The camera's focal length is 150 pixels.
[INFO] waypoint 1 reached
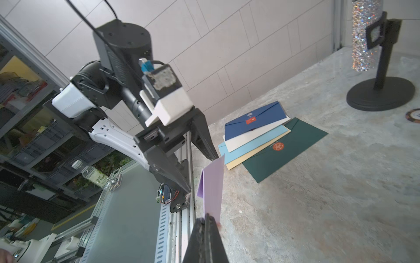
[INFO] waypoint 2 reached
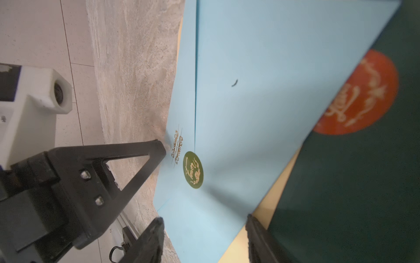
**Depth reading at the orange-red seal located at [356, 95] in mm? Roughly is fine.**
~56 mm.

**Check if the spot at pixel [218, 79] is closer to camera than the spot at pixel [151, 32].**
Yes.

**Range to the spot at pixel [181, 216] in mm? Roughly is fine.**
~162 mm.

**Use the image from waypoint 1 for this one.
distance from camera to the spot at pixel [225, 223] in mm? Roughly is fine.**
~382 mm.

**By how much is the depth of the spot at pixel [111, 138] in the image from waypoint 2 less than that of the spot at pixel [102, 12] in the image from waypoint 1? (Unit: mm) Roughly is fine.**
172 mm.

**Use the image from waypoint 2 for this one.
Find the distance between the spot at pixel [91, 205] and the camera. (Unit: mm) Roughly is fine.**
~108 mm.

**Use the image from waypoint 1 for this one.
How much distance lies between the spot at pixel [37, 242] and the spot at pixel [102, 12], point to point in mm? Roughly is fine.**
~976 mm.

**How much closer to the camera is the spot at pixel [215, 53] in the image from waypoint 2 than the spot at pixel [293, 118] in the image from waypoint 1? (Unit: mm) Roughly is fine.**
387 mm.

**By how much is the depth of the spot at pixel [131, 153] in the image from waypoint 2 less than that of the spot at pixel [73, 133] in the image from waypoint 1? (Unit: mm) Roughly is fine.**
269 mm.

